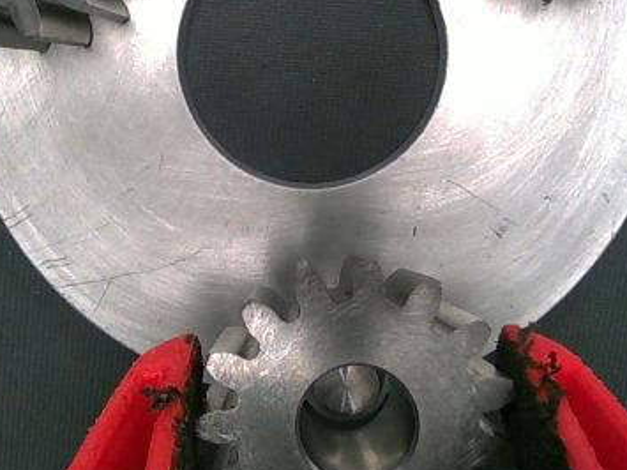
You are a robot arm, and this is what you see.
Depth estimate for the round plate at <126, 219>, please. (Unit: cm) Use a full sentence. The round plate at <126, 219> is at a depth of 13.2cm.
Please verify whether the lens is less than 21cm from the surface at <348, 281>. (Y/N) Y
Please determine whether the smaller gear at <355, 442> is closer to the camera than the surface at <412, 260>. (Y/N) Y
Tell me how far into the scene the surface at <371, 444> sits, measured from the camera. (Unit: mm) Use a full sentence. In this image, the depth of the surface at <371, 444> is roughly 94mm.
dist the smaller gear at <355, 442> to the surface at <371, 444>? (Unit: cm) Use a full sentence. Measured in 3D, the distance from the smaller gear at <355, 442> to the surface at <371, 444> is 0.2cm.
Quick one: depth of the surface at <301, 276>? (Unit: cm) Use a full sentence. The surface at <301, 276> appears at a camera distance of 8.7cm.
